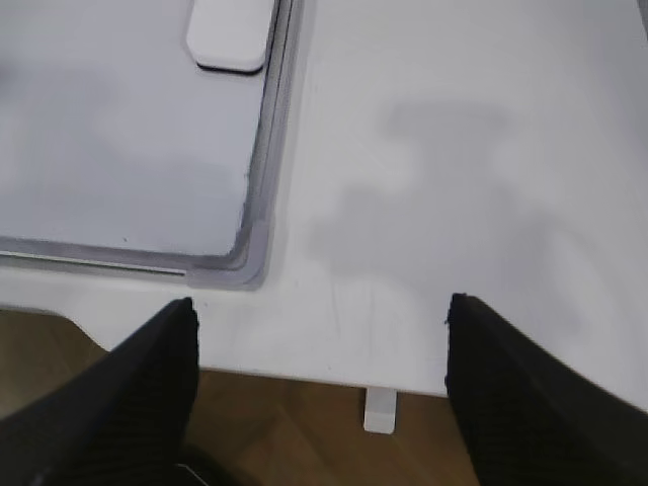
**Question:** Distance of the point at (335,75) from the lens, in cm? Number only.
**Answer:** 39.8

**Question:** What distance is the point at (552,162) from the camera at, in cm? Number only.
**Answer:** 37.5

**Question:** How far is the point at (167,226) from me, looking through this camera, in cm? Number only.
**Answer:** 33.1

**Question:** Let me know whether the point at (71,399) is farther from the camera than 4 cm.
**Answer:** yes

